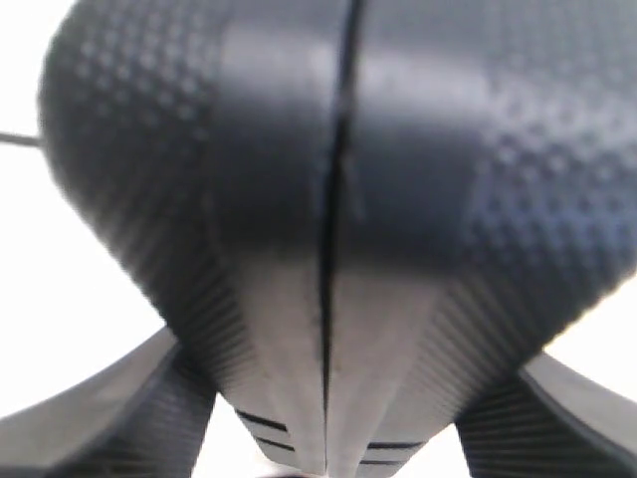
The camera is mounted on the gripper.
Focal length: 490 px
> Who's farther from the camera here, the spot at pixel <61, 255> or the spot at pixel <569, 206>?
The spot at pixel <61, 255>
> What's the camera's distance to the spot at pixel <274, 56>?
44 mm
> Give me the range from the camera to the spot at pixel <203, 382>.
106 mm
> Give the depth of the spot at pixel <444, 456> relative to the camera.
230 mm
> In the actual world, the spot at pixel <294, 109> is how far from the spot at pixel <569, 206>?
27 mm
